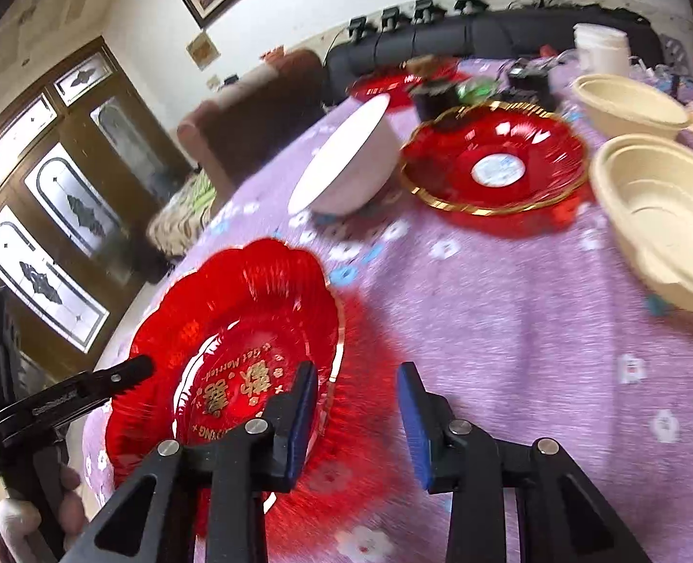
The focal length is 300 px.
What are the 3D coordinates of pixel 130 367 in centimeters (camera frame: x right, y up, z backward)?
(-15.6, -6.0, -16.7)

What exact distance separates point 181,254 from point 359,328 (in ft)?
7.907

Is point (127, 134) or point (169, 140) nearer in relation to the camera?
point (127, 134)

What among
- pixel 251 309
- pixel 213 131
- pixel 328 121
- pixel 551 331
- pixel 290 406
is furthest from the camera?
pixel 213 131

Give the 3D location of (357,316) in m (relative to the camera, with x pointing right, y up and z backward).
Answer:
(0.007, -0.021, -0.182)

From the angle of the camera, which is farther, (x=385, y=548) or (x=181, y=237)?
(x=181, y=237)

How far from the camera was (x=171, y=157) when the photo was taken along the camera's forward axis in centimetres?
264.5

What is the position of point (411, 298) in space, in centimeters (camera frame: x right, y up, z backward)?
(3.9, -1.0, -17.4)

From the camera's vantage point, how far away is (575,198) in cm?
16.0

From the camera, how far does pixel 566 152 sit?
0.169 metres

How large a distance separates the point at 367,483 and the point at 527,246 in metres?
0.162

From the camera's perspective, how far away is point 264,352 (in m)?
0.193

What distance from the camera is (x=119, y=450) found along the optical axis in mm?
136

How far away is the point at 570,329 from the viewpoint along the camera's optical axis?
0.390 ft

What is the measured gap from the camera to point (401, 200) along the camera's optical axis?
0.781 feet

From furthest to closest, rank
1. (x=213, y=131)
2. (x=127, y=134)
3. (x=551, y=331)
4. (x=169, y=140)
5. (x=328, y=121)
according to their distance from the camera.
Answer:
(x=169, y=140) > (x=127, y=134) > (x=213, y=131) > (x=328, y=121) > (x=551, y=331)

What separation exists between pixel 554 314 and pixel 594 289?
0.030 m

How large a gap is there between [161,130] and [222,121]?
7.285 ft

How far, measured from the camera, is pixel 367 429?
5.28 inches

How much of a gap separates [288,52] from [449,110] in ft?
6.067

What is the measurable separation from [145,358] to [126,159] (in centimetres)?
319.7

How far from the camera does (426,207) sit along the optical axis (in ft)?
0.723

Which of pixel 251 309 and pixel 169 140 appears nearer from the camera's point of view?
pixel 251 309
